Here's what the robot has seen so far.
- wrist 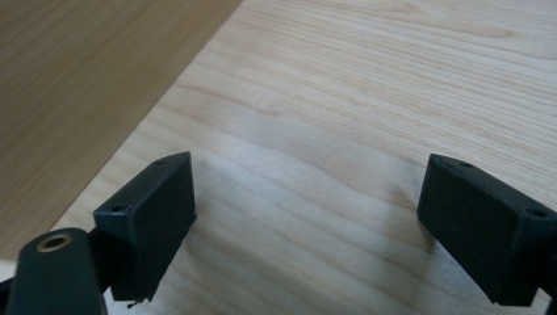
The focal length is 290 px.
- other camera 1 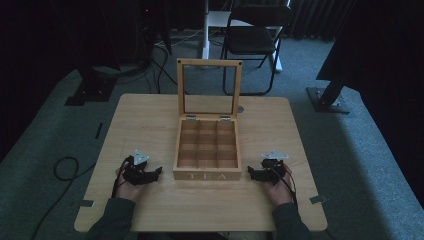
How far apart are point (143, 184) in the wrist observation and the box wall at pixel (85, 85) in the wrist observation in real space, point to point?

Just about 4.8 cm.

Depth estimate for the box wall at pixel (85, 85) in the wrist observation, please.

Roughly 9.1 cm.

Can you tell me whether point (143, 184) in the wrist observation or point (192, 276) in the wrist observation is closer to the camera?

Point (143, 184) in the wrist observation is in front.

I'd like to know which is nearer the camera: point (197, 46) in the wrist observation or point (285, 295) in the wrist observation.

Point (285, 295) in the wrist observation is nearer.

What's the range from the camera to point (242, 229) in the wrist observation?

Close to 9.9 cm.

